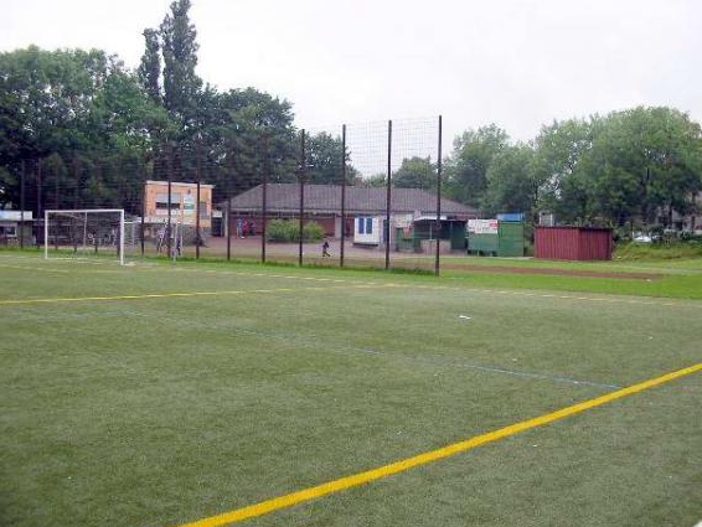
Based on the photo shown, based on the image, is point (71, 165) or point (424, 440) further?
point (71, 165)

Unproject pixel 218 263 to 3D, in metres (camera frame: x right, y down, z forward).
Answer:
(-5.07, 0.00, 27.99)

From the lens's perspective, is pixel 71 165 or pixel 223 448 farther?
pixel 71 165

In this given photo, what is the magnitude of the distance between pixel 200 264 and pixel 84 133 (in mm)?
32531

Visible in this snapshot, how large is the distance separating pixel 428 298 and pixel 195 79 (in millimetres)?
58353

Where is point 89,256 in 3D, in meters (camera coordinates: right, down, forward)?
(-11.55, -0.33, 32.23)

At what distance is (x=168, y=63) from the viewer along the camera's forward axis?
6717 cm

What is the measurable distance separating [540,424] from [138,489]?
272 cm

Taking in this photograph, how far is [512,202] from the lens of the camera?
3039 inches

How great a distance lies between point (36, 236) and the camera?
133 feet

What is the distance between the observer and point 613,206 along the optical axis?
203ft

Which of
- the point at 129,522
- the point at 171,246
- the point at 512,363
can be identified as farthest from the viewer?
the point at 171,246

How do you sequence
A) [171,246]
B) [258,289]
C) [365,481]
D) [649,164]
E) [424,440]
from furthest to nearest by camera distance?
[649,164]
[171,246]
[258,289]
[424,440]
[365,481]

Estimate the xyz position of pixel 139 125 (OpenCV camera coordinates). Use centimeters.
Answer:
(-1690, -1100, 5816)

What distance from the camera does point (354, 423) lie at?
4.86 m

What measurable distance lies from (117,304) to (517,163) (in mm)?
68979

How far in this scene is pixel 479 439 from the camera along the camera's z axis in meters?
4.57

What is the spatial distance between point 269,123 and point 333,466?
6482 cm

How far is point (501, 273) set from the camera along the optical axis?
25.2 m

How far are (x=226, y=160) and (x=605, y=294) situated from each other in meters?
24.6

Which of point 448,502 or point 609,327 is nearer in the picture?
point 448,502

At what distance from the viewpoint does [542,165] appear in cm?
7241

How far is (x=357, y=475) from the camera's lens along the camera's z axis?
385 centimetres
